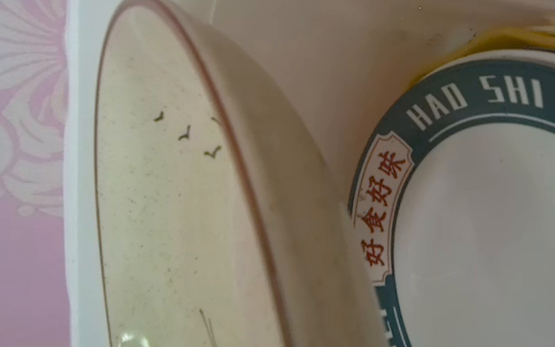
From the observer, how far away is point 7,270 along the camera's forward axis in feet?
0.891

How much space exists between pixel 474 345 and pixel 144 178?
14.6 cm

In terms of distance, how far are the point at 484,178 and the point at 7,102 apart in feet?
0.672

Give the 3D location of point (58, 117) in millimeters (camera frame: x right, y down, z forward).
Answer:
(-98, -26, 241)

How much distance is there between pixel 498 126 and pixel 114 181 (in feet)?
0.469

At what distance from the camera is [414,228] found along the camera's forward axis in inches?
8.26

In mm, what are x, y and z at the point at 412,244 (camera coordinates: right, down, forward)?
(63, 30, 213)

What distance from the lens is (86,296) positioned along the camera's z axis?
22.5 centimetres

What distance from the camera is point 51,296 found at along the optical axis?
28.9cm

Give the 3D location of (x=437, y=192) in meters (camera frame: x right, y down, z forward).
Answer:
(0.069, 0.008, 0.194)

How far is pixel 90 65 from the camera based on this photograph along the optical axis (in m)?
0.196

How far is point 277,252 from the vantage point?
0.068 m

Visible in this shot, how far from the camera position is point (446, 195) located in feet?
0.625

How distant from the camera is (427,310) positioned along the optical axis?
0.213 m

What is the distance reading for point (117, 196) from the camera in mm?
193

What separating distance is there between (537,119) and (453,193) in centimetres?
5.3
